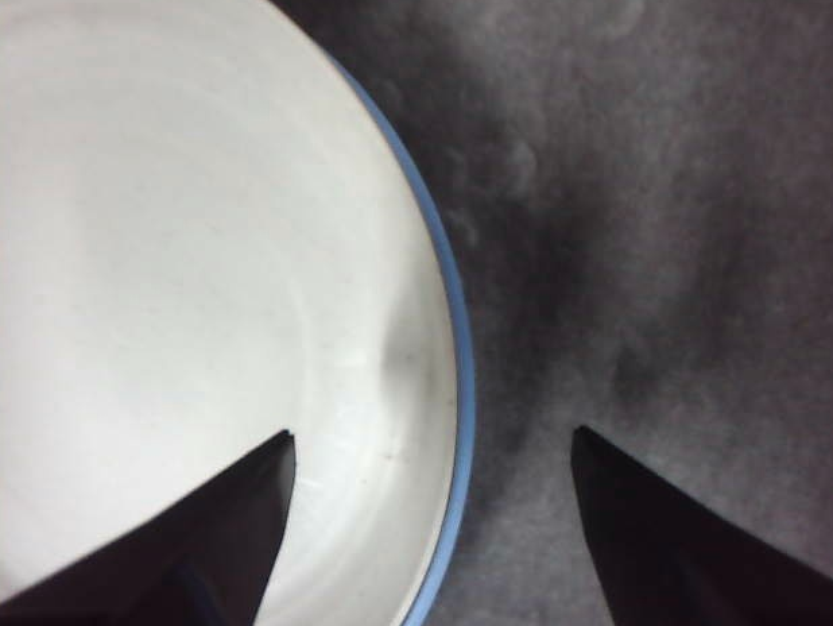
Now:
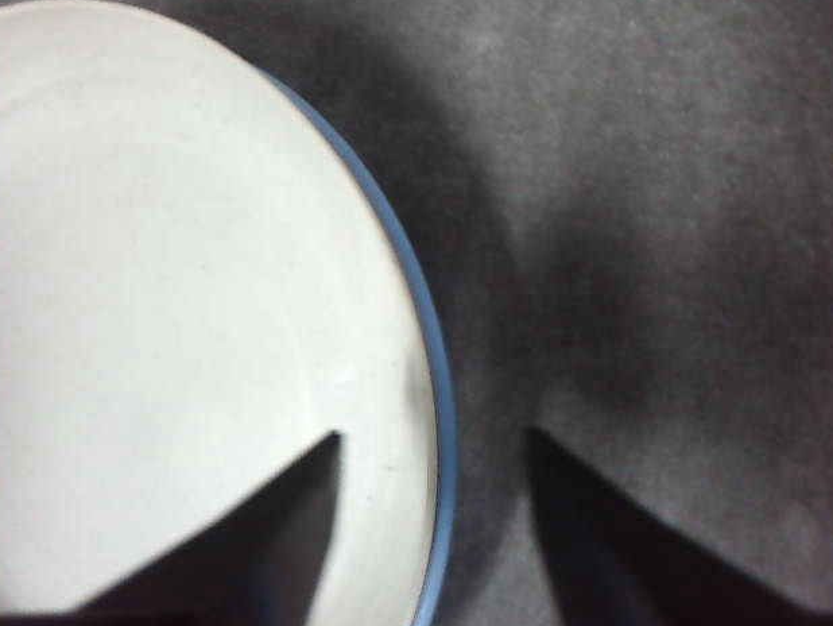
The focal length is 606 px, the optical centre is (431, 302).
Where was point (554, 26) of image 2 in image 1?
out of view
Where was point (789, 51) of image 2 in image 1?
out of view
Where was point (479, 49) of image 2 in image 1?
out of view
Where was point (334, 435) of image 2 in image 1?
on the gripper
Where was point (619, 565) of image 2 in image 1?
on the gripper
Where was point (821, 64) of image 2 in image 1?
out of view
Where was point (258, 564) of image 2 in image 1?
on the gripper
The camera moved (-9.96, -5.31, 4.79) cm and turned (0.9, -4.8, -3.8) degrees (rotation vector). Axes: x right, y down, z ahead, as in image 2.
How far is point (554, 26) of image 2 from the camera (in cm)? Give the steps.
Same point in image 1: out of view, so can't triangulate
Depth by eye ~ 13.8 cm
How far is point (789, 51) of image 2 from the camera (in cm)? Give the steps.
Same point in image 1: out of view, so can't triangulate
Depth by eye ~ 12.1 cm
